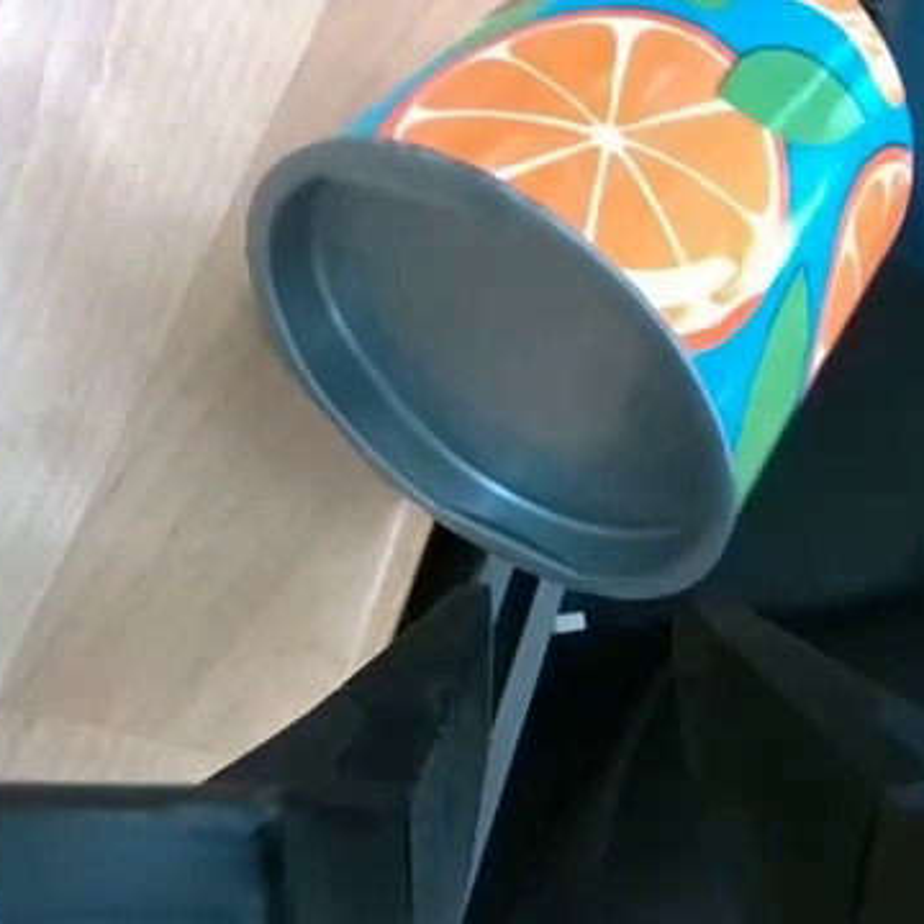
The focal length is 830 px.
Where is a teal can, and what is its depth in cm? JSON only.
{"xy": [565, 257], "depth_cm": 6.9}
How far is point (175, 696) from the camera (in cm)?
10.8
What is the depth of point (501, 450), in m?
0.112
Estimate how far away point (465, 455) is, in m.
0.114
